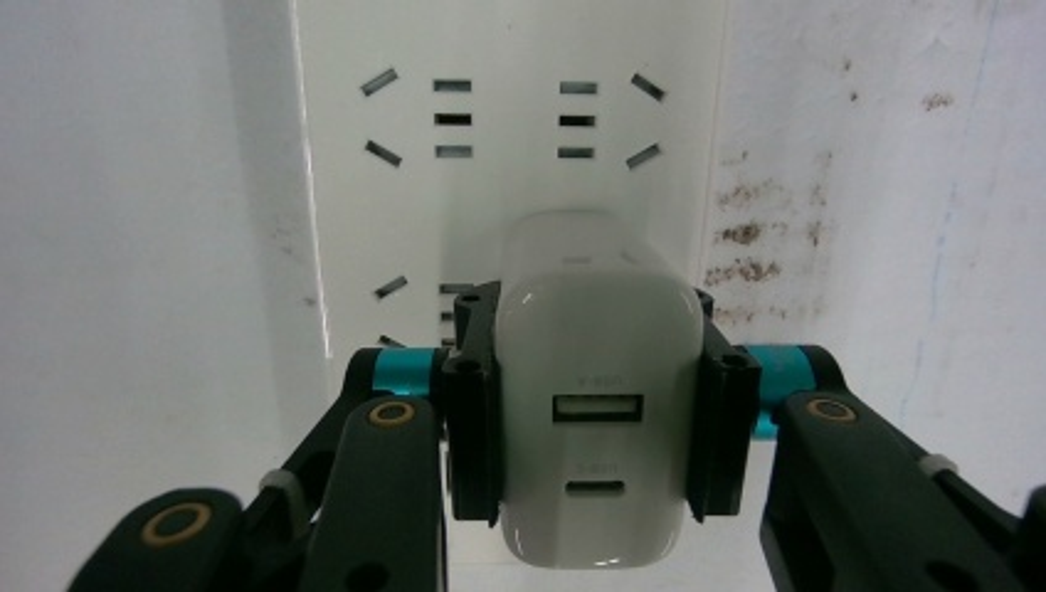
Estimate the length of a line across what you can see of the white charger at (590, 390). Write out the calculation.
True size: about 2.9 cm
Edges: (502, 390), (694, 390)
Size in pixels = 694 - 502 = 192 px
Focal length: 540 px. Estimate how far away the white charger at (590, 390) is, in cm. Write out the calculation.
Distance from the camera = focal length * true size / size in pixels = 540 * 2.9 / 192 = 8.2 cm
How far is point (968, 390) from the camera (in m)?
0.166
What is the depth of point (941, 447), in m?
0.172
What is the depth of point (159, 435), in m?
0.155
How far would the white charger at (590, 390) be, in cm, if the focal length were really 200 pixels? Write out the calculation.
Distance from the camera = focal length * true size / size in pixels = 200 * 2.9 / 192 = 3.0 cm
